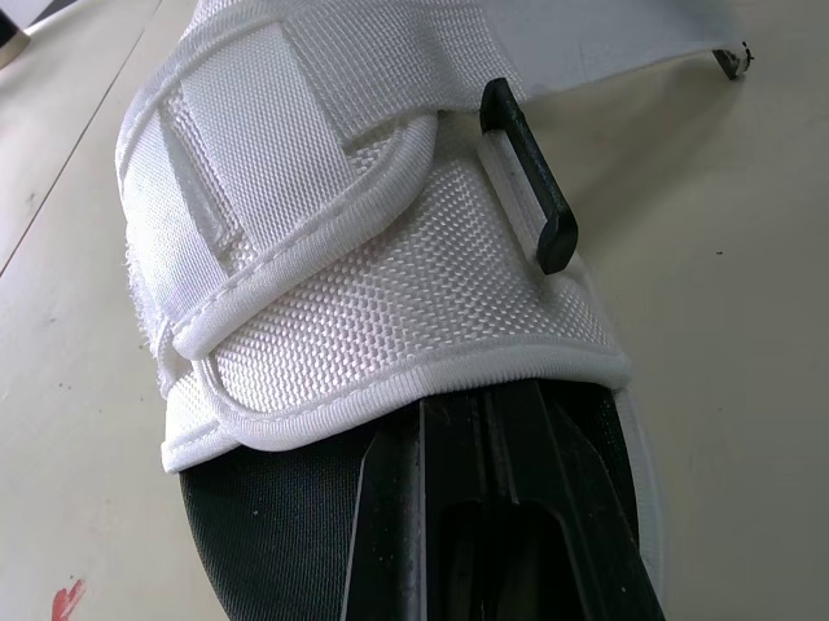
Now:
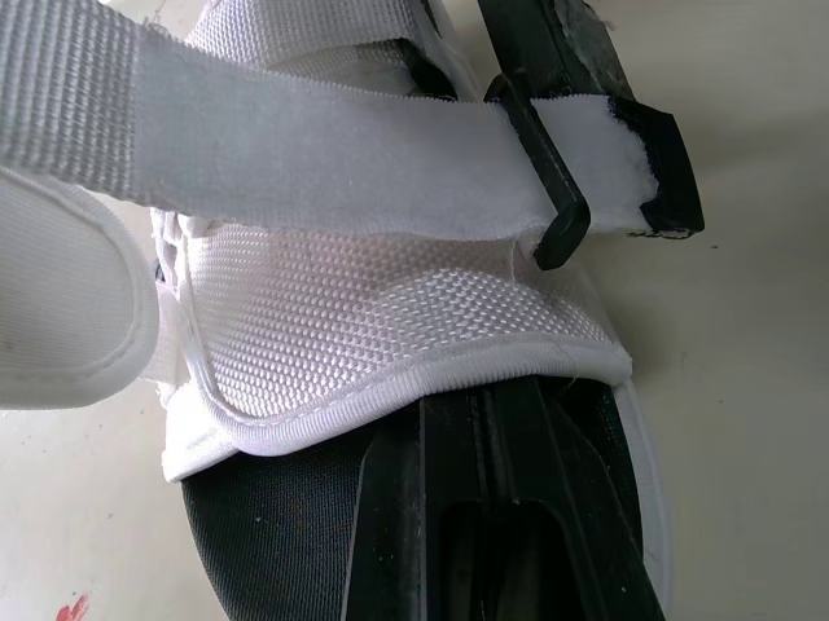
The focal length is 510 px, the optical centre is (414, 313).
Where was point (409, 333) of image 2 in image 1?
[414, 332]
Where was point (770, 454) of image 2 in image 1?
[774, 465]
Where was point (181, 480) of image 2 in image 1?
[180, 472]
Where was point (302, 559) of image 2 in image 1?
[302, 554]
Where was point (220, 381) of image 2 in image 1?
[224, 375]
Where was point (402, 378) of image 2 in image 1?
[405, 377]
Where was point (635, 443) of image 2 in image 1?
[639, 449]
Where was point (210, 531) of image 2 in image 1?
[210, 522]
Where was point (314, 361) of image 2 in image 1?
[318, 358]
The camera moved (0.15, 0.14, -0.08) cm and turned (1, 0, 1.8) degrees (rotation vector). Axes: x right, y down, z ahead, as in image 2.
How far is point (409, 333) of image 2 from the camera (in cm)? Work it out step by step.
Match in image 1: (414, 332)
Lens distortion: small
With the camera's turn undone = (414, 332) rotated by (-1, 0, -1.8) degrees = (415, 341)
Parallax in y = 341 - 333 = 8 px, too small to triangulate
Depth by eye ~ 7.2 cm
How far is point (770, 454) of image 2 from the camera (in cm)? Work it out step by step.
Match in image 1: (774, 465)
Lens distortion: small
With the camera's turn undone = (774, 465) rotated by (-1, 0, -1.8) degrees = (781, 463)
Parallax in x = 781 - 770 = 11 px
Pixels from centre = 781 - 414 = 367 px
Depth = (focal length * move right - pixels from centre * move ahead) / parallax = (510 * 0.15 - 367 * (-0.08)) / 11 = (76.5 - (-29.36)) / 11 = 105.86 / 11 = 9.6 cm
